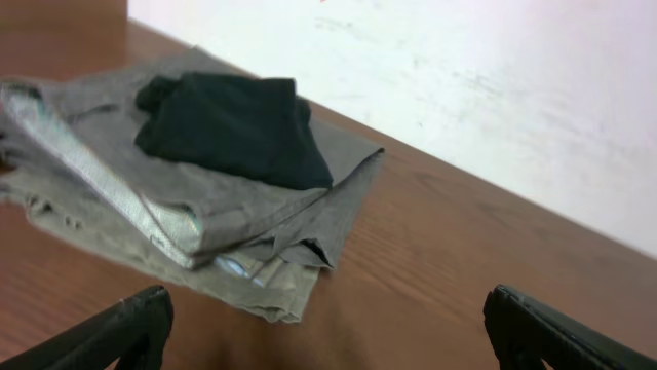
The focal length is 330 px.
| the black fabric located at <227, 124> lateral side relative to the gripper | left |
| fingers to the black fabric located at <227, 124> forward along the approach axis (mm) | 223 |
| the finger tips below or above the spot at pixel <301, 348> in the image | above |
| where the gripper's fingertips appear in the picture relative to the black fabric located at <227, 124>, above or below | below |
